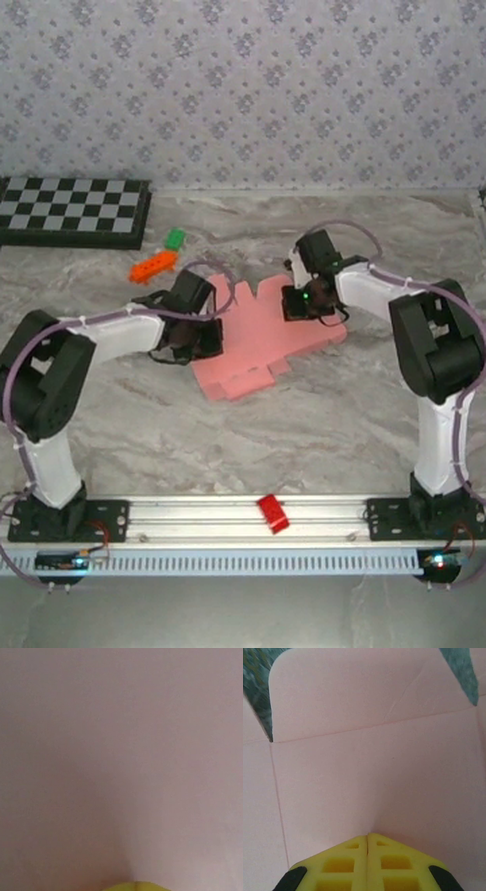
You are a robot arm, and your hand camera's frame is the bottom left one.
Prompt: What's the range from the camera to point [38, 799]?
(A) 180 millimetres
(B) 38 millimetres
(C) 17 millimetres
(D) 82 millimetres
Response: D

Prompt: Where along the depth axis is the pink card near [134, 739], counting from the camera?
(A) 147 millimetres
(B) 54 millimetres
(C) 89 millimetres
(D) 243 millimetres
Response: C

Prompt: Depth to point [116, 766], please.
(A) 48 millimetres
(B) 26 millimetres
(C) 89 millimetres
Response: C

